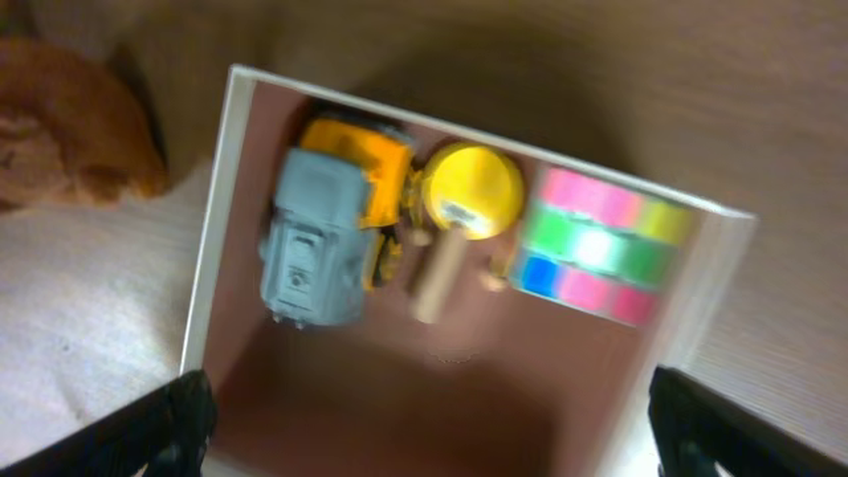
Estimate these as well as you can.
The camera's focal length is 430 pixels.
- how far away is the brown plush from the camera in this shot
- 0.230 m, roughly.
- Figure out if the end effector must move up or down in its own image frame to point at the brown plush.
- Head up to aim at the brown plush.
- I need to center on the brown plush. Shift left or right?
- Left!
